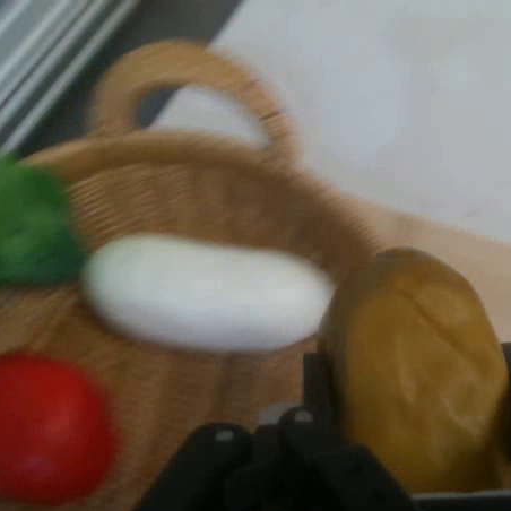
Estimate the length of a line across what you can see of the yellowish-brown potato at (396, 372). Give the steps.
True size ≈ 4.0 cm
Opposite edges: (334, 377), (506, 364)
Apparent size = √((506 - 334)² + (377 - 364)²) = 172 px
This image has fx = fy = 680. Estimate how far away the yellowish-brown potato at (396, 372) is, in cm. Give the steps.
Depth = focal length · true size / apparent size = 680 · 4.0 / 172 = 15.8 cm
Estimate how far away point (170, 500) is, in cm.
11.2
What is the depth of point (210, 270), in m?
0.348
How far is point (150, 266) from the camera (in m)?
0.351
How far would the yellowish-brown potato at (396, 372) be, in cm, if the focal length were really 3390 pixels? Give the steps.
Depth = focal length · true size / apparent size = 3390 · 4.0 / 172 = 78.8 cm
